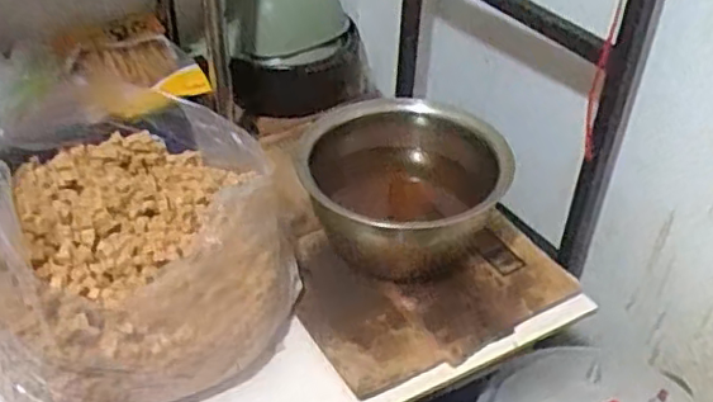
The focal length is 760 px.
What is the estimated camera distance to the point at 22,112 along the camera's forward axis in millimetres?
1112

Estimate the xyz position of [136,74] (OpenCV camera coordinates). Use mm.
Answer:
(-356, -205, 1238)

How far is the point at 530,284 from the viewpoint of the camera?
1.00 meters

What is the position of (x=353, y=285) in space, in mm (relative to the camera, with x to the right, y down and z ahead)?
(-3, 112, 1006)

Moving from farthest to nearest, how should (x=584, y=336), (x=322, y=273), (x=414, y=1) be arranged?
(x=414, y=1) → (x=584, y=336) → (x=322, y=273)

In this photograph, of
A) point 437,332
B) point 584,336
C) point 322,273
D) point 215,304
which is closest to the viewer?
point 215,304

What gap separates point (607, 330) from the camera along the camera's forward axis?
3.808 ft

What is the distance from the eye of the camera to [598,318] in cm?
115.5

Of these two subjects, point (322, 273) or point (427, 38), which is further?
point (427, 38)

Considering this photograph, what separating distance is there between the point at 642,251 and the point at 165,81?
2.521 feet

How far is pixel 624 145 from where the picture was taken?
1.06 m

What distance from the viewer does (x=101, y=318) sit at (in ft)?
2.48

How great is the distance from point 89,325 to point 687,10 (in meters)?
0.78

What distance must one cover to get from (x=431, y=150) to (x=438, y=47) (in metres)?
0.40

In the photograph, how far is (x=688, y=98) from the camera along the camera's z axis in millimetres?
970

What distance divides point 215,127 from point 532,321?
47.1 cm

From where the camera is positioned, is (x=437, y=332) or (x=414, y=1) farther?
(x=414, y=1)

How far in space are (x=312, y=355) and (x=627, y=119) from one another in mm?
536

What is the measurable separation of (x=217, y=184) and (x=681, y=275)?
64.9 cm

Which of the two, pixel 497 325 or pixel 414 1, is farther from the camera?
pixel 414 1

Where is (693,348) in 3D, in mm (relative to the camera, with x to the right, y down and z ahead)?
(468, 204, 1052)

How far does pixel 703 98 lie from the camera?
3.127 ft

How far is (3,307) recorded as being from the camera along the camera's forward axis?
2.546 feet
